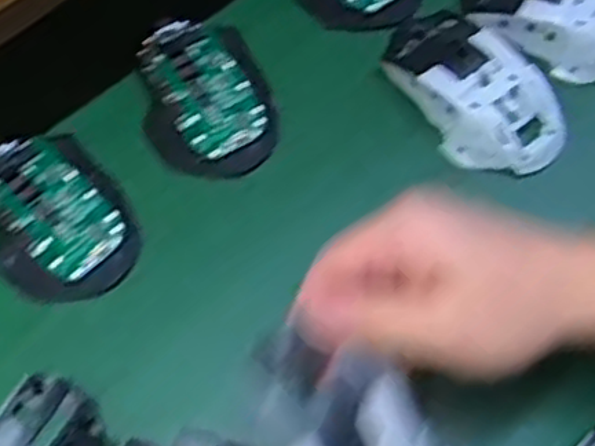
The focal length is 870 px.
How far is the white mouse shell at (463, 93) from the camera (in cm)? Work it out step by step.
Endpoints: (420, 17), (532, 174)
Physical size ~ 10.9 cm
Size in pixels = sqrt((532 - 420)**2 + (174 - 17)**2) = 193 px
Distance from the camera = focal length * physical size / size in pixels = 870 * 10.9 / 193 = 49.1 cm
